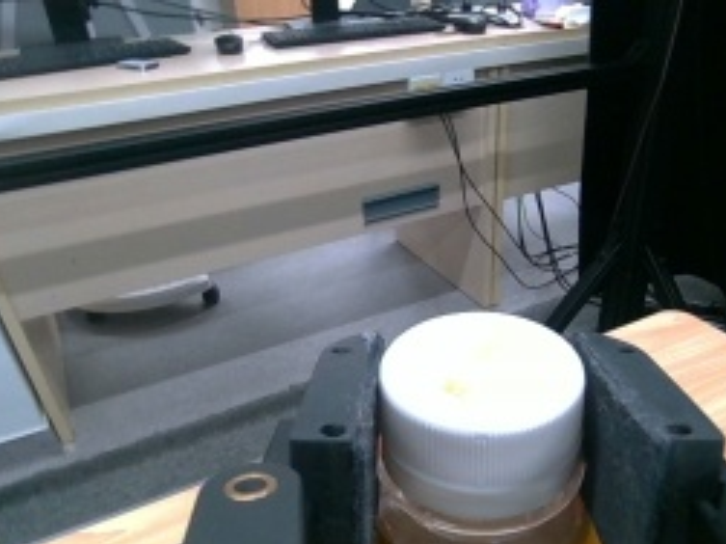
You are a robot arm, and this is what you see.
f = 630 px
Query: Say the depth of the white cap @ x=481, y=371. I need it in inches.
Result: Roughly 3.6 inches.
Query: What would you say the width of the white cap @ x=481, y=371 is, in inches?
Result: 1.1 inches
